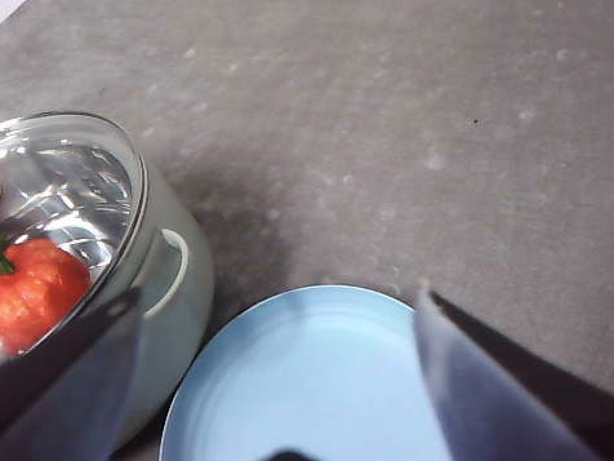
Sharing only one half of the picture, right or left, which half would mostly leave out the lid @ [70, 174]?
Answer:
right
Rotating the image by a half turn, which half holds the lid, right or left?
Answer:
right
